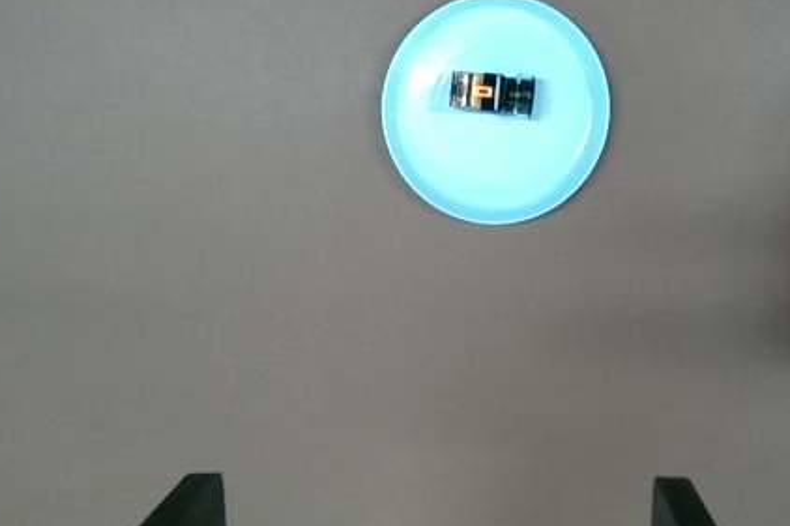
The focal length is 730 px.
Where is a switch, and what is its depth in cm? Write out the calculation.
Location: (497, 94)
Edge pixels: (450, 88), (532, 97)
Apparent size = √((532 − 450)² + (97 − 88)²) = 82 px
True size ≈ 6.6 cm
Depth = focal length × true size / apparent size = 730 × 6.6 / 82 = 58.8 cm
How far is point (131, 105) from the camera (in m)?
0.623
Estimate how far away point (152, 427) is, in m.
0.671
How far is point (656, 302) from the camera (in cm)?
63.1
